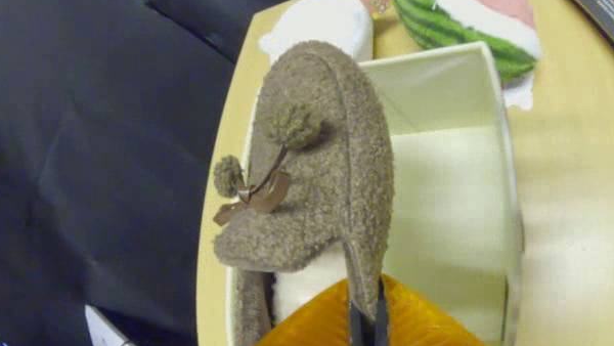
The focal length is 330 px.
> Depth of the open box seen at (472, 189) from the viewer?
11.8 inches
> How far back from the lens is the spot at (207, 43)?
34.7 inches
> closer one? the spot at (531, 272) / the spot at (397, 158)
the spot at (531, 272)
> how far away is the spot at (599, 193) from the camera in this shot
8.9 inches
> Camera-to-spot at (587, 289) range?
8.3 inches
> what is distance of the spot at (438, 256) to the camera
11.9 inches
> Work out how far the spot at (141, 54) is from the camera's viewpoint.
29.9 inches
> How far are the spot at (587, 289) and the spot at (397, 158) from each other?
10.5 inches
